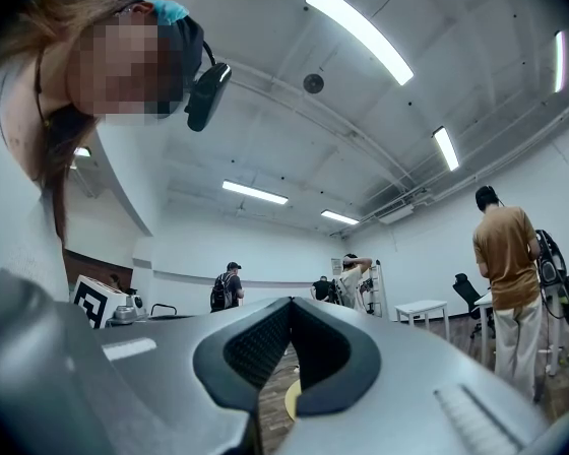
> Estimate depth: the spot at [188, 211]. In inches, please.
120.3 inches
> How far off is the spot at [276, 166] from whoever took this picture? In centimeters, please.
260.2 centimeters
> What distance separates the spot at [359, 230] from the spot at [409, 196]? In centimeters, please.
188.2 centimeters
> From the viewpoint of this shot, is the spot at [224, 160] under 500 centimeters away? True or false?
True
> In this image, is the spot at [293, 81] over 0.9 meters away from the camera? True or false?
True
